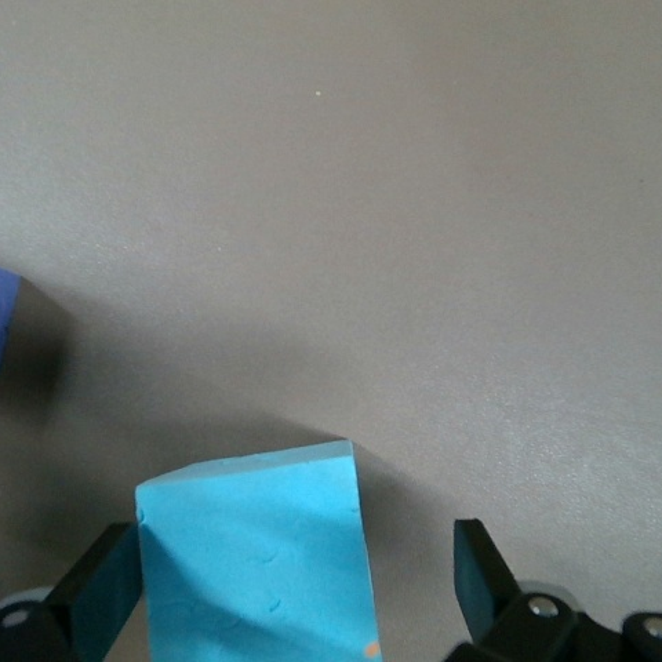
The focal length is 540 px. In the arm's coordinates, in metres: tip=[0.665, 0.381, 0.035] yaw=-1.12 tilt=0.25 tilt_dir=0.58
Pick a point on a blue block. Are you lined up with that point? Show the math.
Blue block: pixel (254, 545)
Where the gripper would land: (297, 527)
Gap right in the image ≈ -0.009 m
Gap up in the image ≈ 0.000 m
Image right, in the arm's axes = (cos(yaw), sin(yaw)) = (cos(-1.12), sin(-1.12)) = (0.436, -0.900)
Image up, in the arm's axes = (-sin(yaw), cos(yaw)) = (0.900, 0.436)
Move = gap right × image right + gap up × image up = -0.009 × (0.436, -0.900) + 0.000 × (0.900, 0.436) = (-0.004, 0.008) m
Target = tip + move = (0.665, 0.381) + (-0.004, 0.008) = (0.661, 0.389) m
Length of the move = √((-0.004)² + 0.008²) = 0.009 m
Lined up (within 0.02 m)? 0.009 < 0.02, so yes
